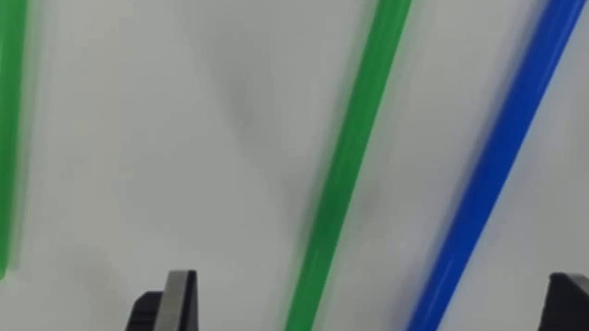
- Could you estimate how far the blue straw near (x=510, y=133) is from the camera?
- 180 millimetres
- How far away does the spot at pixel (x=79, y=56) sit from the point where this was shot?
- 167 millimetres
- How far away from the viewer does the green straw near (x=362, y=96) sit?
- 174 millimetres
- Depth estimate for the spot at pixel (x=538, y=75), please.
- 176 millimetres
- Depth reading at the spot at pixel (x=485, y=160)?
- 182 millimetres
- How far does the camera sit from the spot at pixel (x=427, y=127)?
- 178 millimetres
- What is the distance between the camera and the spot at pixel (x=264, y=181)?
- 181 millimetres
